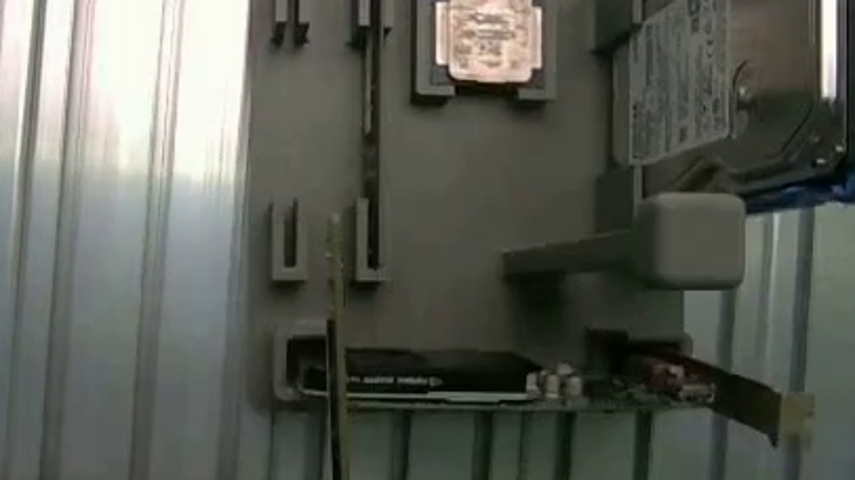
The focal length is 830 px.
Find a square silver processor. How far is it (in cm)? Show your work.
Pixel: (489, 28)
Edges: (439, 34), (540, 34)
Size in the image = 540 - 439 = 101 px
True size ≈ 4.6 cm
Depth = focal length · true size / size in the image = 830 · 4.6 / 101 = 37.8 cm
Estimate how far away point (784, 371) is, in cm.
40.8
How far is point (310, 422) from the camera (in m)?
0.380
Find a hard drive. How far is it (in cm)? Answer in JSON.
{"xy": [757, 68], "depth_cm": 27.6}
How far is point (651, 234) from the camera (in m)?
0.248
